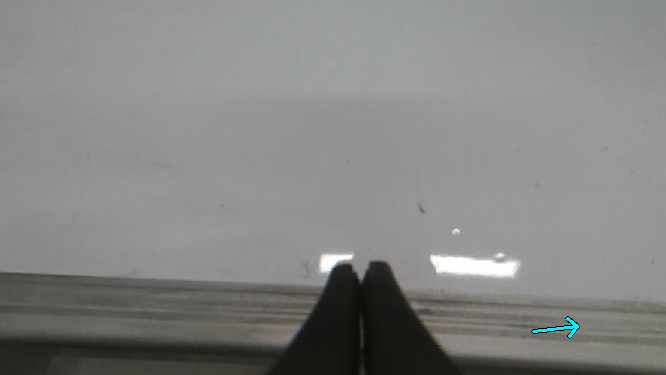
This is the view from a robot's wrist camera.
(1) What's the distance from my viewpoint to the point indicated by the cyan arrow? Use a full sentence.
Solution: The distance from the camera to the point indicated by the cyan arrow is 0.160 m.
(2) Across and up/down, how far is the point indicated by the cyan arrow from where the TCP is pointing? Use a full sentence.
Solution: Lining the jaws up with the point indicated by the cyan arrow requires a translation of 0.064 m to the right and 0.032 m down.
